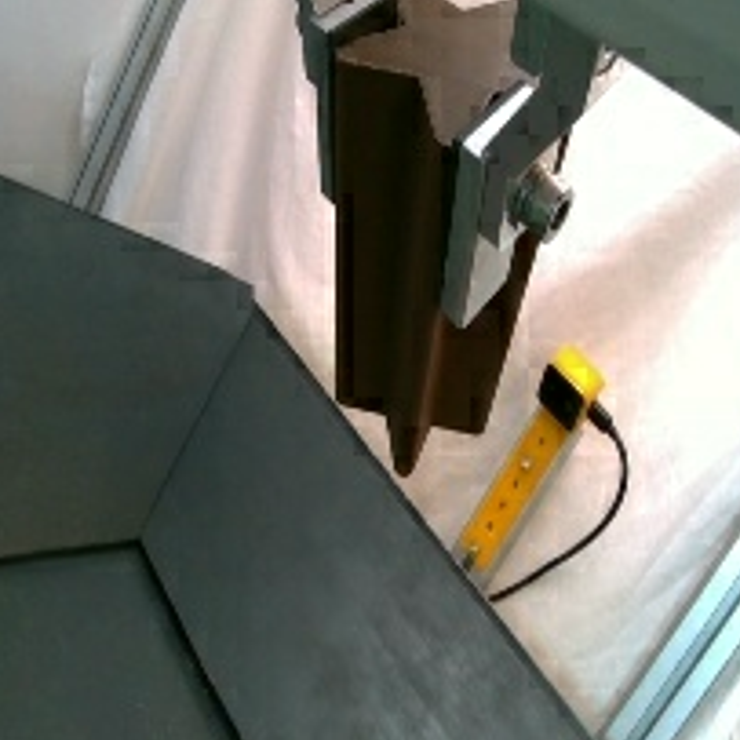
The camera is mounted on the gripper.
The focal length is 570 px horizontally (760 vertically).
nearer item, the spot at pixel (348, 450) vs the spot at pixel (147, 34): the spot at pixel (348, 450)
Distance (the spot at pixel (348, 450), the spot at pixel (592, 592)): 25 centimeters
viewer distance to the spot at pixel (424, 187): 12 centimeters
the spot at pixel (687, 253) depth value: 53 centimeters
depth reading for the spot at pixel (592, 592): 54 centimeters
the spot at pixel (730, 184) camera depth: 52 centimeters
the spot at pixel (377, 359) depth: 17 centimeters
